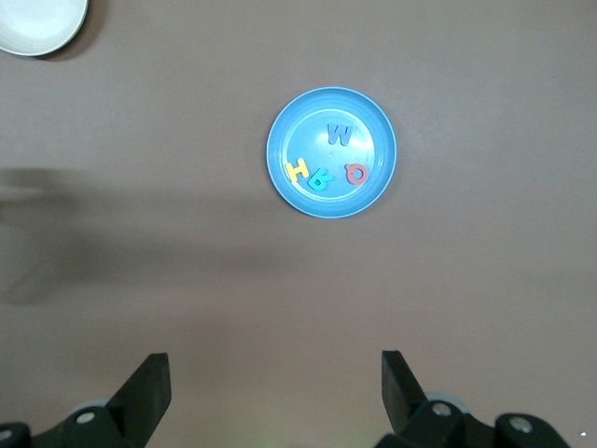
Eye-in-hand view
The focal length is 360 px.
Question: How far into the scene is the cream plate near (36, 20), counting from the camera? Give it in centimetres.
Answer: 55.3 centimetres

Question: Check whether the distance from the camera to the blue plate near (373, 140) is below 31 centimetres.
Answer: no

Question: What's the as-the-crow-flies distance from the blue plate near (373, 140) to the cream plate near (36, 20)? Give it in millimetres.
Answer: 552 millimetres

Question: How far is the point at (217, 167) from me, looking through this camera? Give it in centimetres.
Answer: 58.6 centimetres

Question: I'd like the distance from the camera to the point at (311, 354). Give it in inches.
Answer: 25.1 inches

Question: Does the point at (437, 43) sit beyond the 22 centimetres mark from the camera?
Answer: yes

